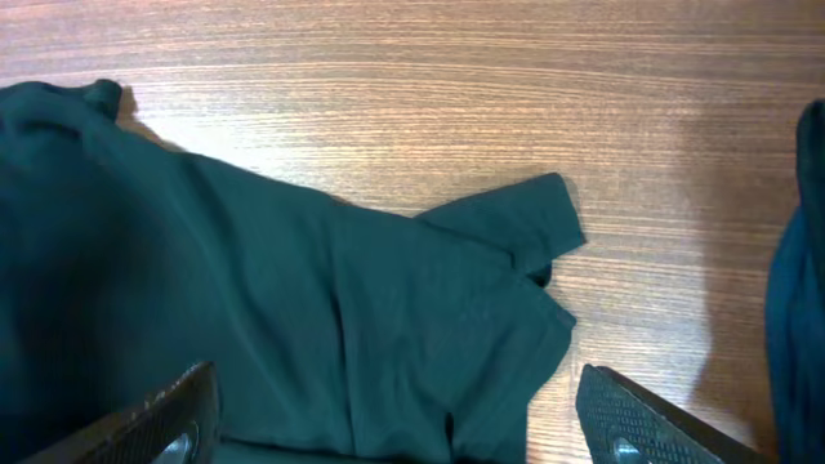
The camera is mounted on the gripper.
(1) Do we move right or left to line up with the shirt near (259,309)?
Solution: The shirt near (259,309)? left.
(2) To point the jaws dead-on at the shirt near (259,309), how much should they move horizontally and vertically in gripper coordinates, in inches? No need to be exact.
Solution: You'd move 4 in left and 4 in down.
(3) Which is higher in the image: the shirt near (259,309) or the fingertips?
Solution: In the image, the shirt near (259,309) appears higher than the fingertips.
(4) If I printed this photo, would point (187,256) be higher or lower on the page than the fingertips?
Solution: Point (187,256) is higher in the photo.
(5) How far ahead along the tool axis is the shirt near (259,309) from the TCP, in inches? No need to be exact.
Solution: Around 6 in forward.
